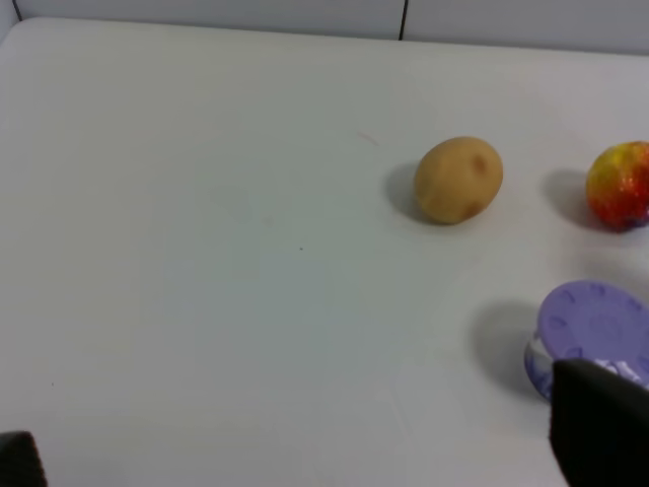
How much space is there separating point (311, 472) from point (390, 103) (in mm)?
363

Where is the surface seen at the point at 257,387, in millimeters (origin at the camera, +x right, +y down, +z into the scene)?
(-45, 86, 379)

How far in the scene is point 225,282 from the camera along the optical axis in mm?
432

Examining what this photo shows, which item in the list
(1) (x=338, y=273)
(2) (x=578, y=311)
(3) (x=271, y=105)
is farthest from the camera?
(3) (x=271, y=105)

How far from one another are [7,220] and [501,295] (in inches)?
14.33

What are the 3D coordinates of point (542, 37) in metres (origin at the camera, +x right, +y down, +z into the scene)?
(0.227, -0.225, 0.665)

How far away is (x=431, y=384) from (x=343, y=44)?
0.403 meters

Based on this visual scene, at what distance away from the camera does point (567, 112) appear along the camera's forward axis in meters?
0.591

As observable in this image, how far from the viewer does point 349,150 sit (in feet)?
1.759

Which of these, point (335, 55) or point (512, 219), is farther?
point (335, 55)

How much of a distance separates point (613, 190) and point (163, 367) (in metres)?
0.328

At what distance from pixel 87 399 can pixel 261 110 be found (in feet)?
1.001

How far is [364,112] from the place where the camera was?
57.5 centimetres

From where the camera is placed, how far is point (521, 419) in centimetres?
37.5

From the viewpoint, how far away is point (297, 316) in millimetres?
416

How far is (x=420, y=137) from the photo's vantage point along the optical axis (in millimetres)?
555

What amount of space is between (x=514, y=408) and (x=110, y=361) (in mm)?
251

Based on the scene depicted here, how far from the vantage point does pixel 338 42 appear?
0.654 meters

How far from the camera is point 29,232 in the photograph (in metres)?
0.452

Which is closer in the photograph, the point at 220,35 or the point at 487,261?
the point at 487,261

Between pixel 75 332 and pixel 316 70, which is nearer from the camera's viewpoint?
pixel 75 332

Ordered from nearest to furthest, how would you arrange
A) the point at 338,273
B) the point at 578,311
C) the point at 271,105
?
the point at 578,311, the point at 338,273, the point at 271,105

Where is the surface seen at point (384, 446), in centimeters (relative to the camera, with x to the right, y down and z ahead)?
(3.2, 11.5, 35.7)
